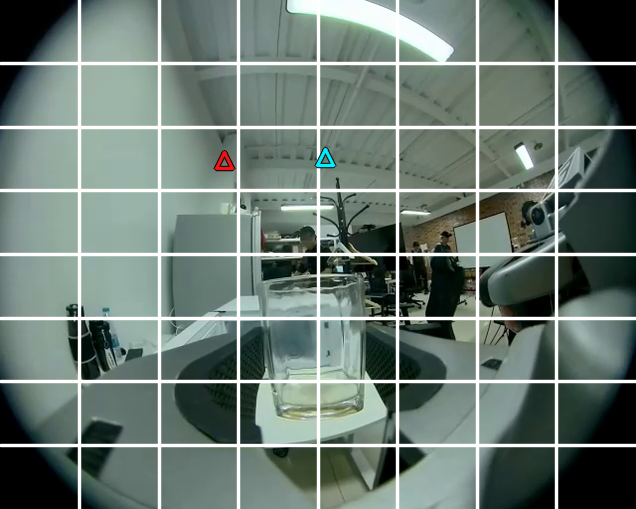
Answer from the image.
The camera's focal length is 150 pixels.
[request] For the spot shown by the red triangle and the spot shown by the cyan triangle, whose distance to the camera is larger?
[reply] The spot shown by the cyan triangle sits farther back.
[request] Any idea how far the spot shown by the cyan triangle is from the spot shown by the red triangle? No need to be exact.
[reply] That's roughly 1.5 m.
